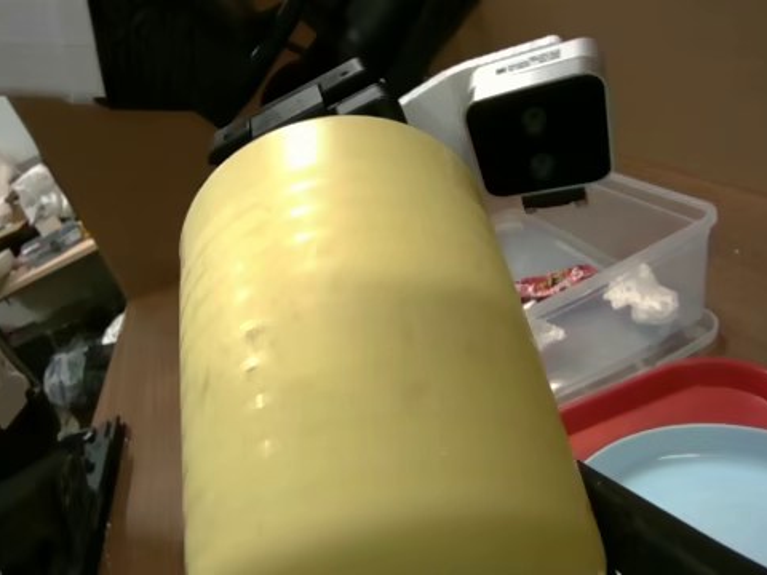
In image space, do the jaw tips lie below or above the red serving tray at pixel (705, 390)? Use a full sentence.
The jaw tips appear below the red serving tray at pixel (705, 390) in the image.
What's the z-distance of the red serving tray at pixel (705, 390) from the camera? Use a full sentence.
Measured from the camera, the red serving tray is 36.4 cm away.
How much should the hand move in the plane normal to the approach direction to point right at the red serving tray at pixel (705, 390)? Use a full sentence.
The in-plane displacement from the gripper axis to the red serving tray at pixel (705, 390) amounts to 27.8 cm right and 14.8 cm down.
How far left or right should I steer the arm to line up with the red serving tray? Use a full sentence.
The TCP must translate sideways to align with the red serving tray, by 27.8 cm right.
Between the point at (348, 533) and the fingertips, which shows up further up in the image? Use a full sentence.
The fingertips are further up in the image.
